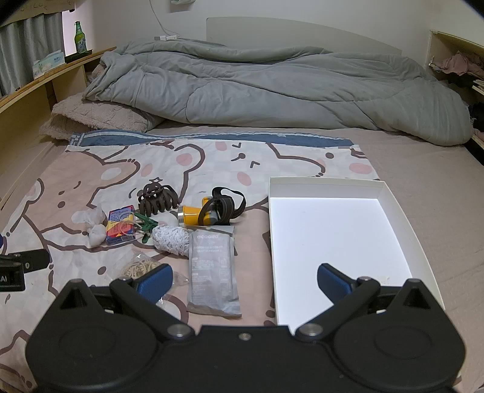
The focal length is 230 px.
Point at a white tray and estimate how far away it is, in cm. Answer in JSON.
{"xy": [350, 224], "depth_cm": 40.7}
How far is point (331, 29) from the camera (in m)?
0.84
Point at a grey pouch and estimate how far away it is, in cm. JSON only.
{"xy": [212, 290], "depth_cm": 29.6}
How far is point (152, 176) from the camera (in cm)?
52.2
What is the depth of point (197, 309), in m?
0.29
